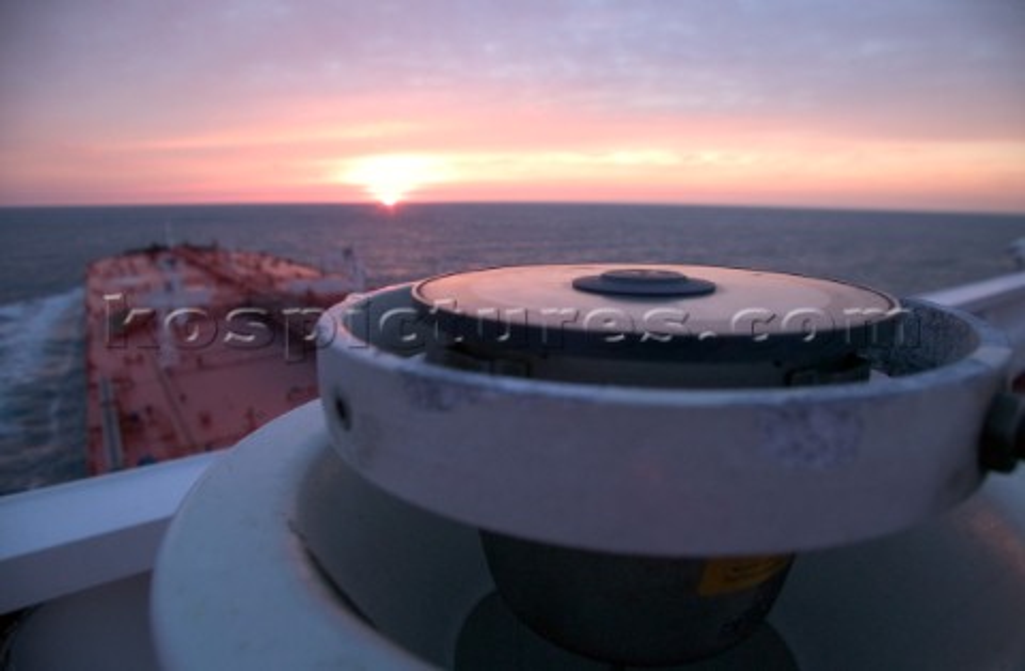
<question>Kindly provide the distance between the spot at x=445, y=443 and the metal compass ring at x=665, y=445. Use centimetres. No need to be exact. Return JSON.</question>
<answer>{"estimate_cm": 8}</answer>
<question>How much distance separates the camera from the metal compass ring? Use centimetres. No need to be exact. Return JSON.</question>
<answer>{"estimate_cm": 25}</answer>
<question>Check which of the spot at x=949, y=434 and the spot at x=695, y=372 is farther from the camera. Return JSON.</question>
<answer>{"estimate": "spot at x=695, y=372"}</answer>
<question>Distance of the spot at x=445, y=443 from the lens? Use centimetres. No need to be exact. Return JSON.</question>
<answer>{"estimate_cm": 28}</answer>
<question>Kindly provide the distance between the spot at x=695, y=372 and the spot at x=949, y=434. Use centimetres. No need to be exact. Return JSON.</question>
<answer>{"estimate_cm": 10}</answer>
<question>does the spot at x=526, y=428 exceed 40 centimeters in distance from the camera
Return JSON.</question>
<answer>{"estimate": false}</answer>
